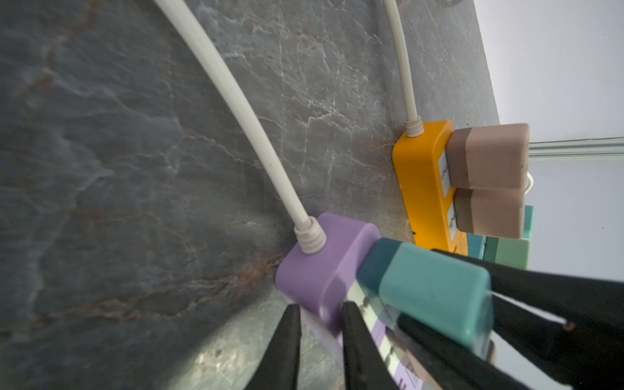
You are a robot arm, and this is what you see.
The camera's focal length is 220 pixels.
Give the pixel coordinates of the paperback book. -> Not found
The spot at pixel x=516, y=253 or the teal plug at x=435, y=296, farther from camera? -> The spot at pixel x=516, y=253
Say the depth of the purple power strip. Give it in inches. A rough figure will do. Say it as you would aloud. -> Four inches
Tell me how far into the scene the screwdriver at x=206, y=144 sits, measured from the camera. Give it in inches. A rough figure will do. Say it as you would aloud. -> Not found
